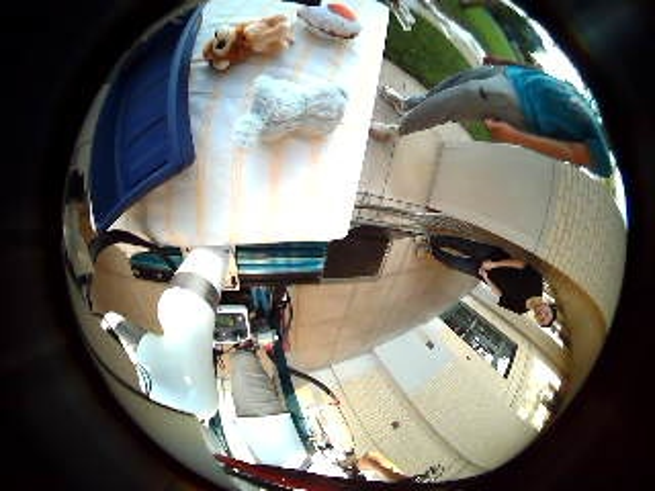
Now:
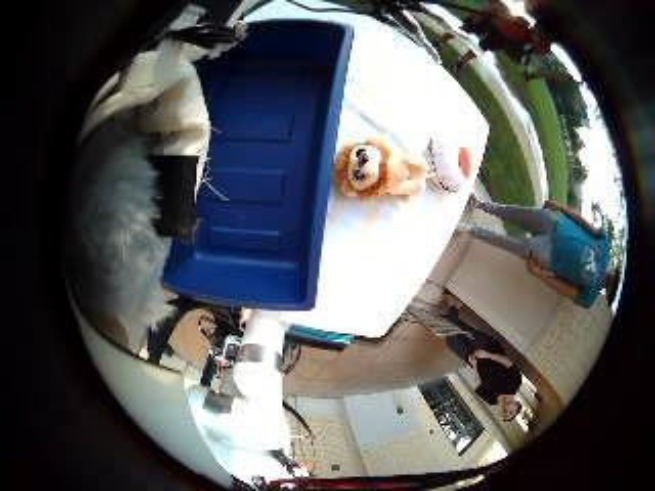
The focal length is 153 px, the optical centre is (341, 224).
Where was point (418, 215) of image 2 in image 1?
[315, 69]
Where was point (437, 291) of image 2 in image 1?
[419, 211]
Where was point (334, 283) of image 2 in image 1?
[239, 165]
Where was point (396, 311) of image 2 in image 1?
[344, 194]
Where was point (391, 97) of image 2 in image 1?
out of view
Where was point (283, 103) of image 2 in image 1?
out of view
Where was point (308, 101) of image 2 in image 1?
out of view
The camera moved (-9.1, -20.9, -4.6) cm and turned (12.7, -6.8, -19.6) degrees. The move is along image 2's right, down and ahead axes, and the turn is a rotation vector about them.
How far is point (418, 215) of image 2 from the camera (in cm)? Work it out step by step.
Match in image 1: (315, 69)
Lens distortion: too large to triangulate
Depth ≈ 29.8 cm
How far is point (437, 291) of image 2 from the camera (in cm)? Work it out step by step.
Match in image 1: (419, 211)
Lens distortion: too large to triangulate
Depth ≈ 145.2 cm
